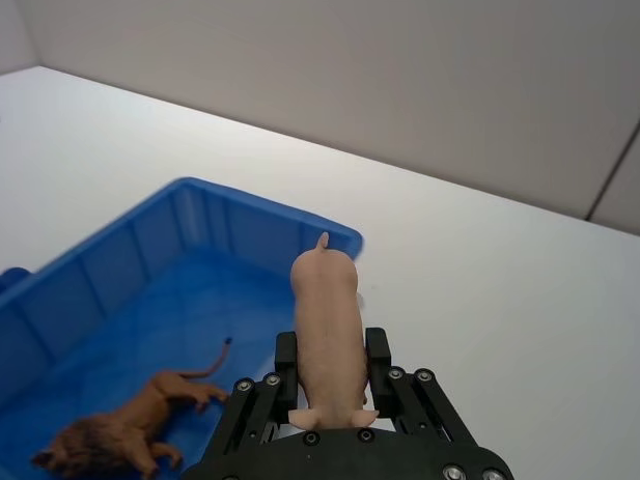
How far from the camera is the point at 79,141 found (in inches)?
21.81

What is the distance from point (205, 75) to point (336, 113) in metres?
0.22

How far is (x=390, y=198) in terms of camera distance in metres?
0.48

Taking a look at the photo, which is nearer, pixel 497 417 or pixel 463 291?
pixel 497 417

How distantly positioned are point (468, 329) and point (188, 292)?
238 millimetres

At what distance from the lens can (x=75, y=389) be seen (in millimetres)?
279

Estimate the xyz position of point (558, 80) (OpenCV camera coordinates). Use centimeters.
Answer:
(24.1, -16.1, 40.8)

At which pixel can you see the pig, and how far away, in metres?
[327,303], 0.169 metres

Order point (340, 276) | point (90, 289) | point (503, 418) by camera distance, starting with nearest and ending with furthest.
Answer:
point (340, 276)
point (503, 418)
point (90, 289)

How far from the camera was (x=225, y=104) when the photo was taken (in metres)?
0.63

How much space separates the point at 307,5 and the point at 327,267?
1.393 feet

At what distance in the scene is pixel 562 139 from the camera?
0.44m

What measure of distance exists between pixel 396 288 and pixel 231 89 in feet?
1.35

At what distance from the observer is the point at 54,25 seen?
2.320 feet

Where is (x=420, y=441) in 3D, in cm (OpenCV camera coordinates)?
(2.7, 5.4, 10.8)

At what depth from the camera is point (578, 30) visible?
0.38 meters

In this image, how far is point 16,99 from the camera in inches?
25.61

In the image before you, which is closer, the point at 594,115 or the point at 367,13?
the point at 594,115
